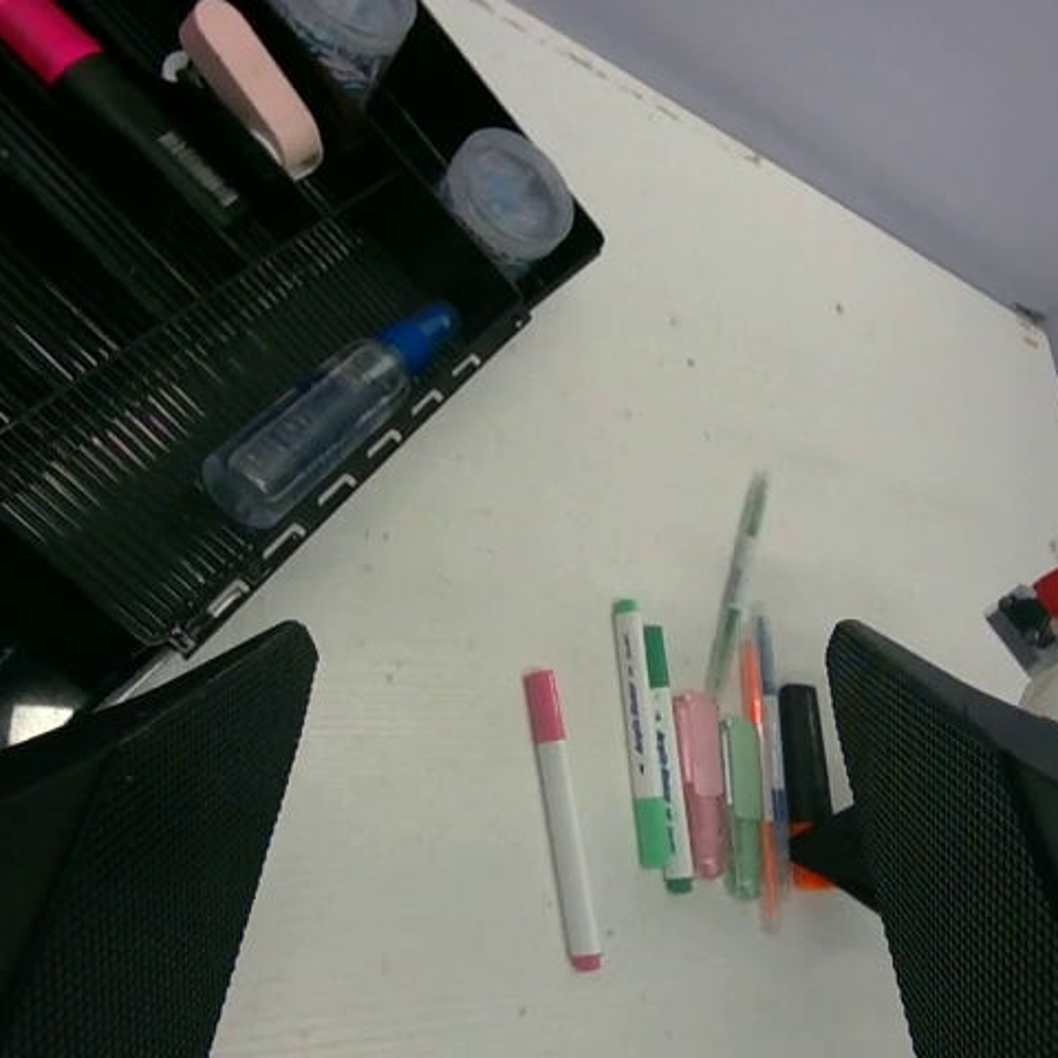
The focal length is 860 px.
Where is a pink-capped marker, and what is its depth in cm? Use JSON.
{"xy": [541, 688], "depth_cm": 37.0}
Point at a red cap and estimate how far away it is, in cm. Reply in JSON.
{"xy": [42, 49], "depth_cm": 30.4}
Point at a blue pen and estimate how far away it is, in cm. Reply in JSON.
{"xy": [776, 805], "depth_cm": 43.6}
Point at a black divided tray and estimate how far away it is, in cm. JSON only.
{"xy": [87, 336], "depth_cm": 29.4}
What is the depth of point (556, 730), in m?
0.366
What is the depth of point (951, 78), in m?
0.616
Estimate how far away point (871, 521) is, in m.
0.581
